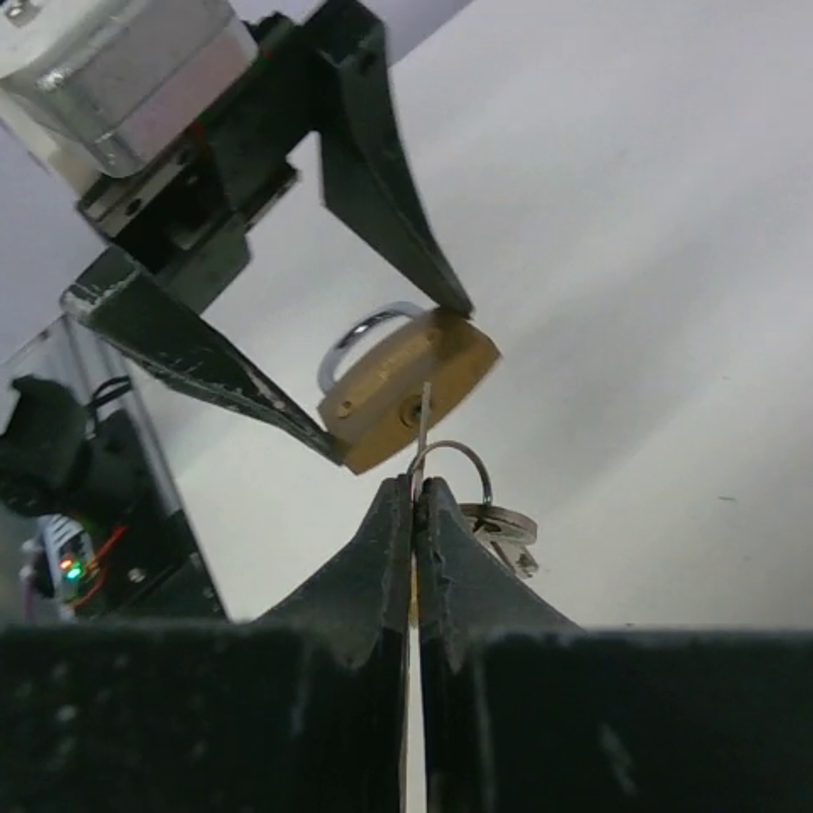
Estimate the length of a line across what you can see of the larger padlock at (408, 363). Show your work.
Actual span ≈ 6.5 cm
Edges: (326, 427), (466, 320)
Apparent span = √((466 - 326)² + (427 - 320)²) = 176 px
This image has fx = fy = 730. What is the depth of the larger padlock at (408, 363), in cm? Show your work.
Distance = focal length × actual span / apparent span = 730 × 6.5 / 176 = 27.0 cm
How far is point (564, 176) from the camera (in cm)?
60.3
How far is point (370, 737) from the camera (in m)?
0.051
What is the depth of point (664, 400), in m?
0.467
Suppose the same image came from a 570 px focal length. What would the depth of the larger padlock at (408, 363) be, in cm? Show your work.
Distance = focal length × actual span / apparent span = 570 × 6.5 / 176 = 21.1 cm
